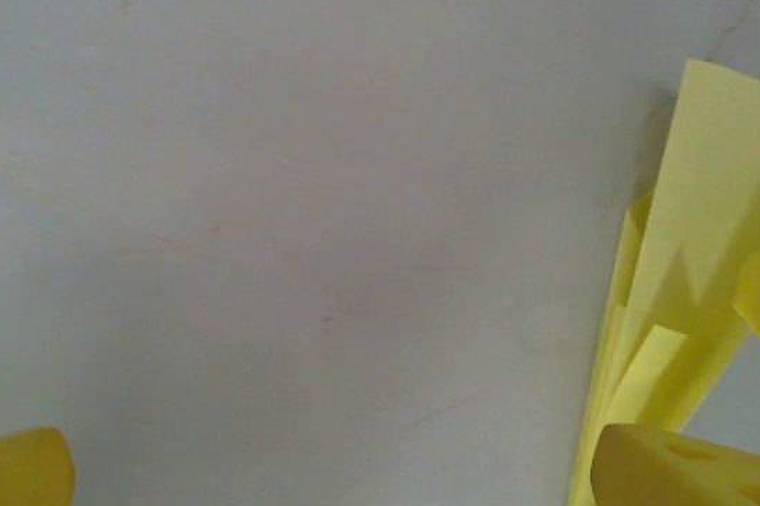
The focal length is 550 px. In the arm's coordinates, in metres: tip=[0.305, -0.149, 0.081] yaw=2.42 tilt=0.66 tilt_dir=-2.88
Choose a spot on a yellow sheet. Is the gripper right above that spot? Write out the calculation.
Yellow sheet: at (672, 328)
Where the gripper would land: (238, 396)
Error right in the picture: about 0.152 m
Error up in the picture: about 0.015 m
Picture right, in the arm's axes = (cos(yaw), sin(yaw)) = (cos(2.42), sin(2.42)) = (-0.751, 0.661)
Picture up, in the arm's axes = (-sin(yaw), cos(yaw)) = (-0.661, -0.751)
Move = error right * picture right + error up * picture up = 0.152 * (-0.751, 0.661) + 0.015 * (-0.661, -0.751) = (-0.124, 0.089) m
New position = tip + move = (0.305, -0.149) + (-0.124, 0.089) = (0.181, -0.060) m
Distance to move = sqrt((-0.124)^2 + 0.089^2) = 0.153 m
Lined up (within 0.02 m)? 0.153 >= 0.02, so no
